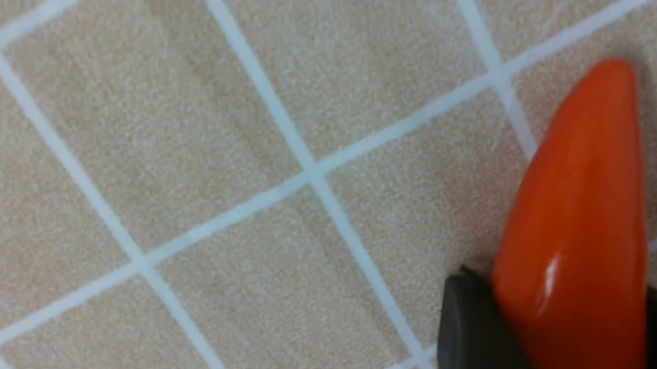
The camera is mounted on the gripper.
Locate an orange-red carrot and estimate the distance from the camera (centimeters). (582,229), 9.4 cm
